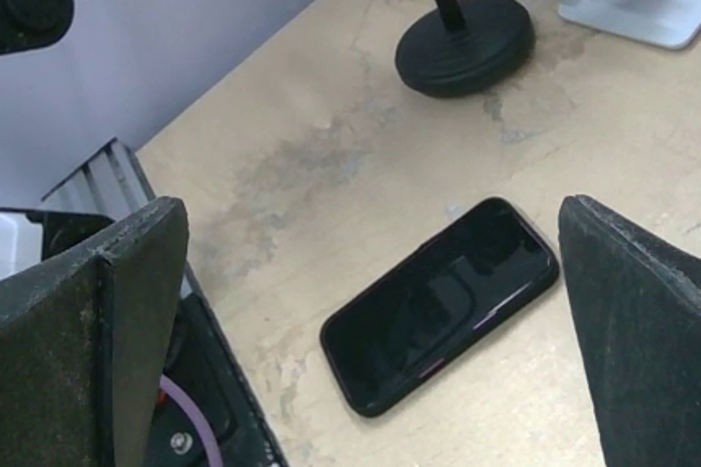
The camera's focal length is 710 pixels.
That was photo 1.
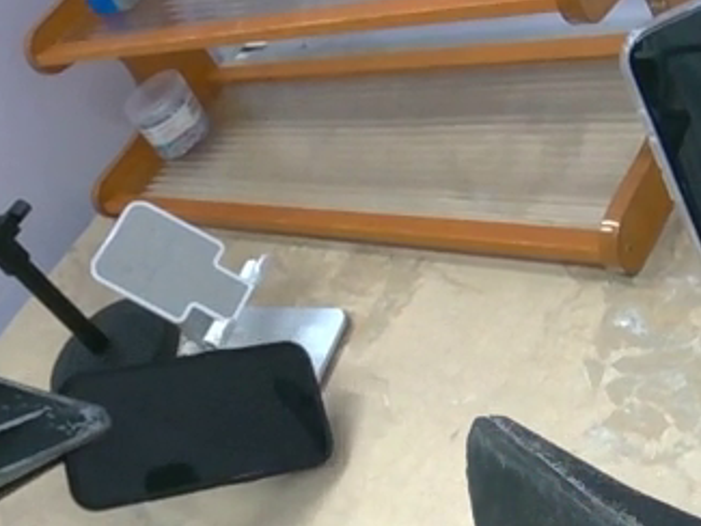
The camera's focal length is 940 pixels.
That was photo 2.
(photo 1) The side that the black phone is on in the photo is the right.
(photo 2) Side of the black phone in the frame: left.
